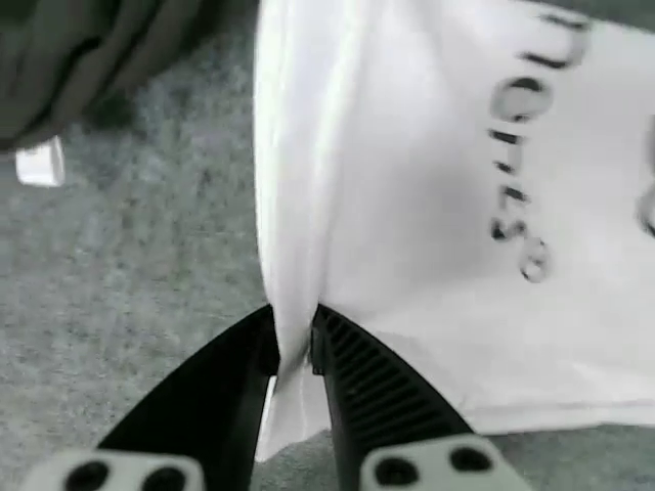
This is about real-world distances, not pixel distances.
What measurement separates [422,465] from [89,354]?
0.166 meters

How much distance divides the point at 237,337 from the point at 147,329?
0.090 metres

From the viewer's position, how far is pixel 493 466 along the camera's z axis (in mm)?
72

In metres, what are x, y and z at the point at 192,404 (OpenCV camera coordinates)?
(-0.023, 0.031, 0.089)

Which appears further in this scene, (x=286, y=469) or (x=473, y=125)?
(x=286, y=469)

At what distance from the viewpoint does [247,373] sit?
10.0cm

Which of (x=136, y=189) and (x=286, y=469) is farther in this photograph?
(x=286, y=469)

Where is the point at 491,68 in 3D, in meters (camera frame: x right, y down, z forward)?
(0.045, -0.044, 0.118)

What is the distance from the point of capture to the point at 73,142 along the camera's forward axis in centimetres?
13.7

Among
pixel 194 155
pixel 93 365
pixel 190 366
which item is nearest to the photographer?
pixel 190 366

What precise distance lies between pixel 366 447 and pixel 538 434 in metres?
0.186

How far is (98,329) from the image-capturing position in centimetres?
18.6

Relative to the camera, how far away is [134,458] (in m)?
0.073

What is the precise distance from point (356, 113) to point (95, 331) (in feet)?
0.447

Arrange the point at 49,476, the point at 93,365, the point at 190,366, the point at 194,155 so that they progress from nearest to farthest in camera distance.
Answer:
1. the point at 49,476
2. the point at 190,366
3. the point at 194,155
4. the point at 93,365

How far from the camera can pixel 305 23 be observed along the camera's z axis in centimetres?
11.2

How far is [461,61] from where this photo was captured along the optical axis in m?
0.118

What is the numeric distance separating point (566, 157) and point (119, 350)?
6.98 inches

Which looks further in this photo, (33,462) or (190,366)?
(33,462)

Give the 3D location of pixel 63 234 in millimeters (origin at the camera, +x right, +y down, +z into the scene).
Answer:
(-85, -2, 158)

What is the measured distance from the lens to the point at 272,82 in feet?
0.396

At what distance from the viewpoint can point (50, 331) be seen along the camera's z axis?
7.37 inches

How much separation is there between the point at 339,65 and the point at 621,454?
0.810ft
